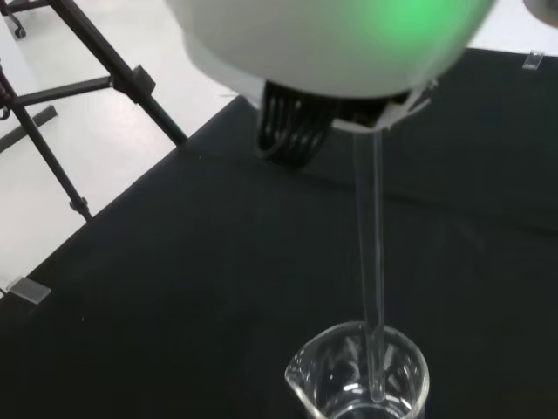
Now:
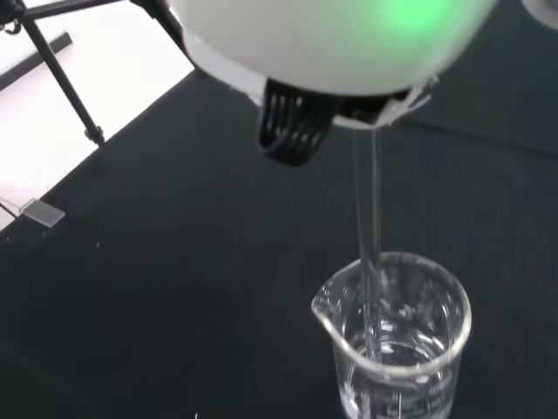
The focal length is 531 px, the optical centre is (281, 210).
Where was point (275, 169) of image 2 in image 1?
[252, 240]
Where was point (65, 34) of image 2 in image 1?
[50, 107]
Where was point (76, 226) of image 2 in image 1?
[61, 302]
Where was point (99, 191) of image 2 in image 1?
[84, 267]
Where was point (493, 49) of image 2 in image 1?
[448, 123]
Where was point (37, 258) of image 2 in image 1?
[24, 336]
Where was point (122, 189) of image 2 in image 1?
[106, 265]
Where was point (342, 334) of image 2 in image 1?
[313, 402]
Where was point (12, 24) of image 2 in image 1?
[2, 110]
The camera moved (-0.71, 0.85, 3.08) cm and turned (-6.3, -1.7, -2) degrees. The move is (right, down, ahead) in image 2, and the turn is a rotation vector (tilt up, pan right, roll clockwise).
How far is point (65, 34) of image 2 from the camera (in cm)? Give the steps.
Same point in image 1: (50, 107)
Lens distortion: small
With the camera's turn undone = (50, 107) rotated by (6.3, 1.7, 2) degrees = (67, 39)
Disparity in y = 39 - 34 = 5 px, too small to triangulate
Depth by eye ≈ 217.7 cm
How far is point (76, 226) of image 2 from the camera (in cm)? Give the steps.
Same point in image 1: (61, 302)
Lens distortion: small
With the camera's turn undone = (61, 302) rotated by (6.3, 1.7, 2) degrees = (80, 235)
Disparity in y = 235 - 226 = 9 px, too small to triangulate
Depth by eye ≈ 46.5 cm
